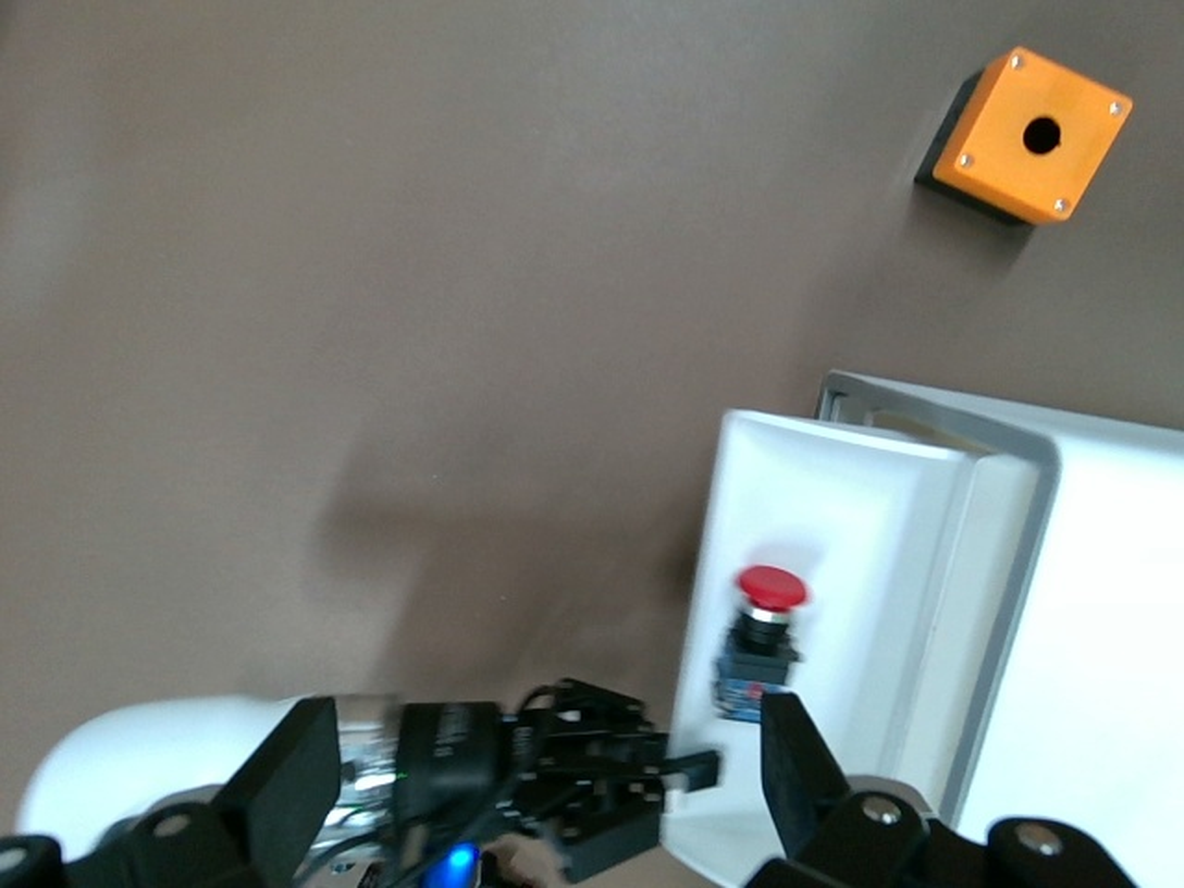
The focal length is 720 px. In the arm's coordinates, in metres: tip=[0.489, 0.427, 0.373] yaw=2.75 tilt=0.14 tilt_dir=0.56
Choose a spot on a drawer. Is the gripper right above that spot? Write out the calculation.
Drawer: pixel (833, 537)
Spot straight below the gripper: (617, 412)
Error right in the image: about 0.118 m
Error up in the image: about -0.036 m
Image right, in the arm's axes = (cos(yaw), sin(yaw)) = (cos(2.75), sin(2.75)) = (-0.924, 0.382)
Image up, in the arm's axes = (-sin(yaw), cos(yaw)) = (-0.382, -0.924)
Move = error right * image right + error up * image up = 0.118 * (-0.924, 0.382) + (-0.036) * (-0.382, -0.924) = (-0.095, 0.078) m
Target = tip + move = (0.489, 0.427) + (-0.095, 0.078) = (0.394, 0.505) m
Distance to move = sqrt((-0.095)^2 + 0.078^2) = 0.123 m
Lined up (within 0.02 m)? 0.123 >= 0.02, so no
